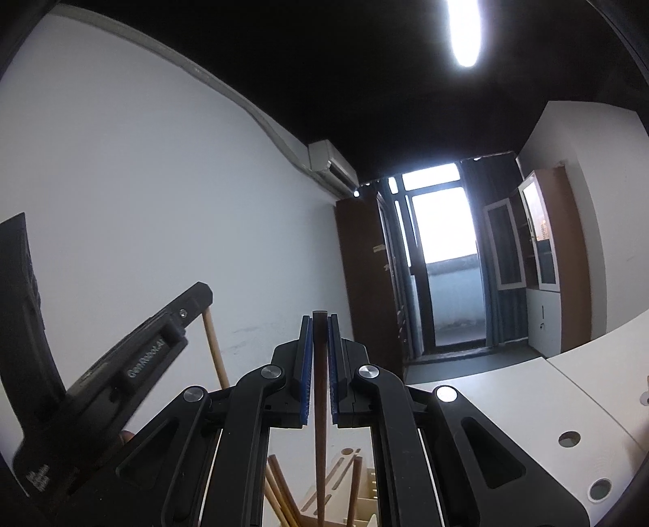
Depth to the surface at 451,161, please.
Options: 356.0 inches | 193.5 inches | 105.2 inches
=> 105.2 inches
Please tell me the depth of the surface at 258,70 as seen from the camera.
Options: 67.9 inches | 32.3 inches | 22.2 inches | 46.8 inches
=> 46.8 inches
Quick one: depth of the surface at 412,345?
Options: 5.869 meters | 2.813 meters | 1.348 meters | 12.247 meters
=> 2.813 meters
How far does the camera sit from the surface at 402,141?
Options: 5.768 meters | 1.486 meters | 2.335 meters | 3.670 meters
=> 2.335 meters
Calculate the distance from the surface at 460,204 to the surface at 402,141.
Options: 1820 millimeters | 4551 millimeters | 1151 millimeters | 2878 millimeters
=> 1151 millimeters
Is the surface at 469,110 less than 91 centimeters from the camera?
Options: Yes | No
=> No
